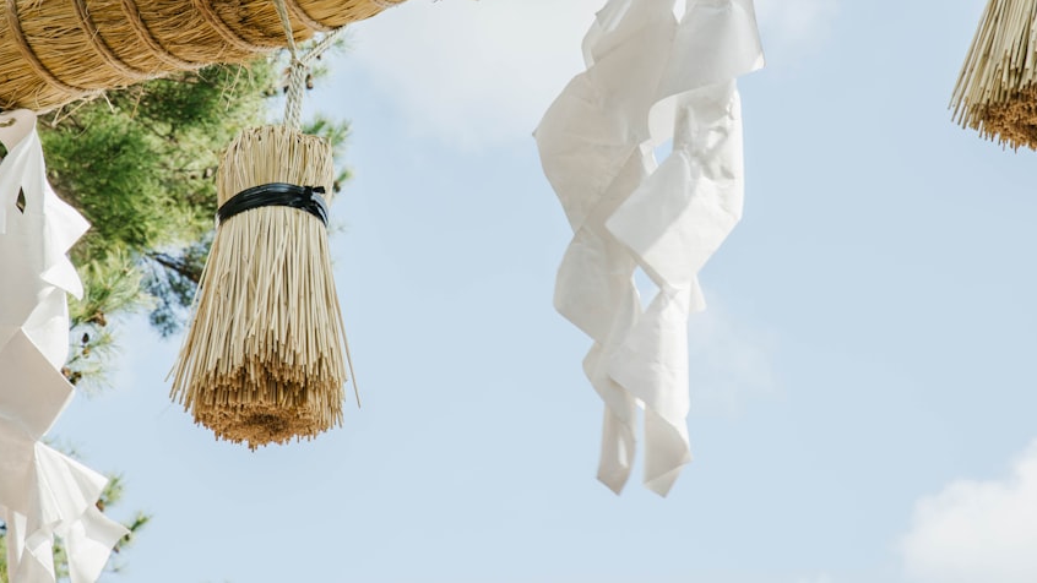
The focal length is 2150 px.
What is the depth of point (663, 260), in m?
1.798
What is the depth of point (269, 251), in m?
2.158
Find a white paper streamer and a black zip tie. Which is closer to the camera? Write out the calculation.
White paper streamer: pixel (647, 194), depth ≈ 181.4 cm
Black zip tie: pixel (277, 199), depth ≈ 220.0 cm
Comparison: 181.4 < 220.0
Closer to the camera: white paper streamer
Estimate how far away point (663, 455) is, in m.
1.793
